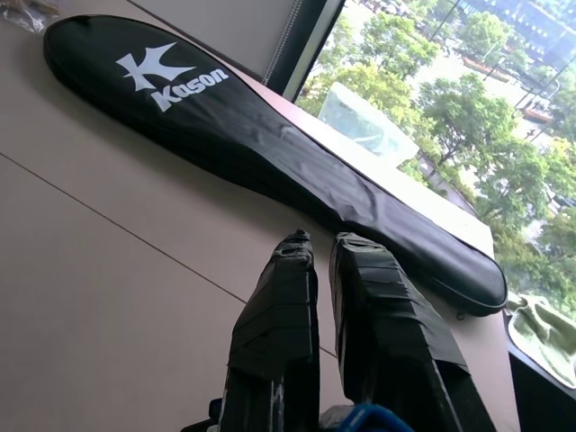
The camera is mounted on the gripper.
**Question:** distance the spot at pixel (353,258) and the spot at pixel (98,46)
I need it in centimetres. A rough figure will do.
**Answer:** Roughly 44 cm.

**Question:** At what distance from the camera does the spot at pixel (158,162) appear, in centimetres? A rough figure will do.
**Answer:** Roughly 39 cm.

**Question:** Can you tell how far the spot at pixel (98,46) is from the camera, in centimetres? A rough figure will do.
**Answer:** I'd estimate 40 cm.

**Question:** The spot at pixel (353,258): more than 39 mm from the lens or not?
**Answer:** yes

